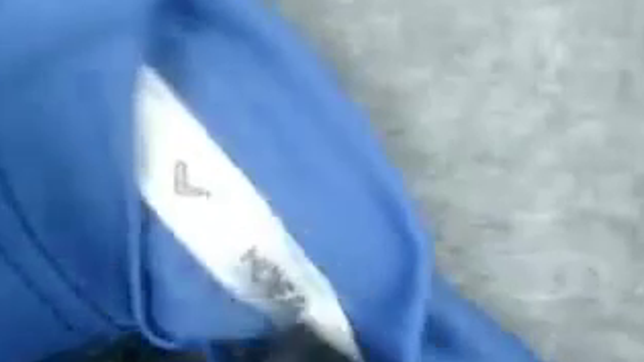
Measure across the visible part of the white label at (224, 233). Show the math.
Actual span ≈ 1.2 cm
Edges: (195, 259), (265, 199)
Apparent span = √((265 − 195)² + (259 − 199)²) = 92 px
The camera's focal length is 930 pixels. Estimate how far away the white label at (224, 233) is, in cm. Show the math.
Depth = focal length × actual span / apparent span = 930 × 1.2 / 92 = 12.1 cm
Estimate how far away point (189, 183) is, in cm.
11.1
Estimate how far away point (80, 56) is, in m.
0.104
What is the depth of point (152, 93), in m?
0.106
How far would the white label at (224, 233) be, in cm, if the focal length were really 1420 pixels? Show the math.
Depth = focal length × actual span / apparent span = 1420 × 1.2 / 92 = 18.5 cm
